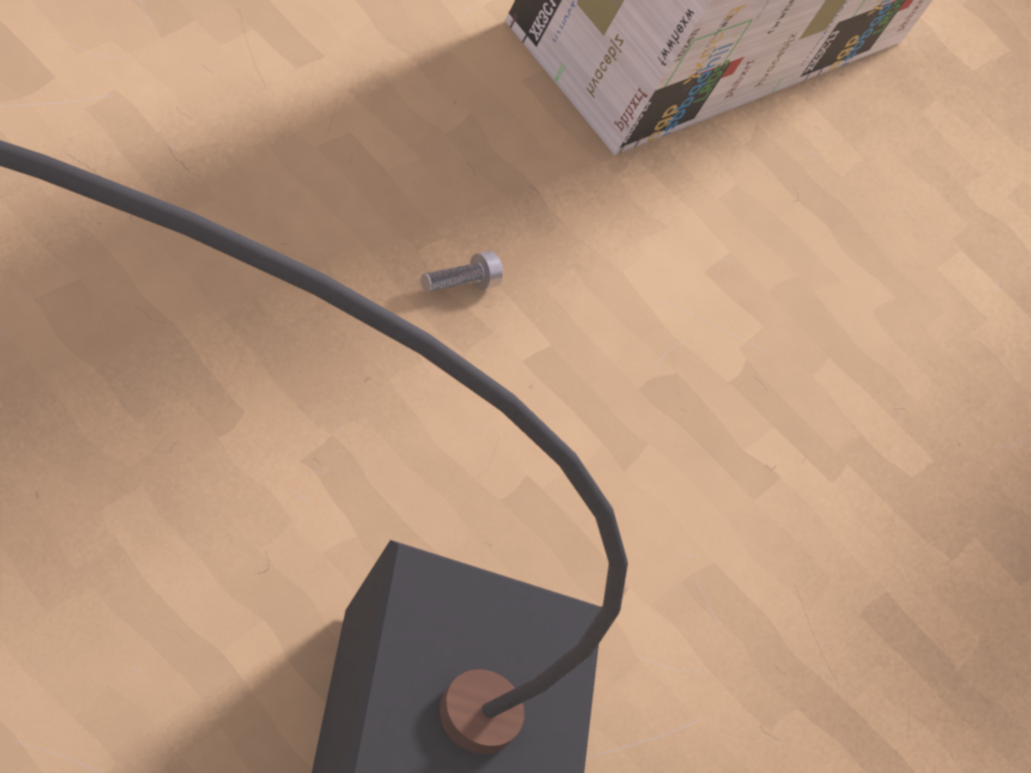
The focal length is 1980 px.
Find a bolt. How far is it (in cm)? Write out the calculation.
Pixel: (475, 272)
Opposite edges: (421, 283), (502, 267)
Size in pixels = √((502 − 421)² + (283 − 267)²) = 83 px
Physical size ≈ 2.6 cm
Depth = focal length × physical size ÷ size in pixels = 1980 × 2.6 ÷ 83 = 62.0 cm
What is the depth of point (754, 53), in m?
0.670
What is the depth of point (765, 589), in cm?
58.7
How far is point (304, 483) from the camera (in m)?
0.549
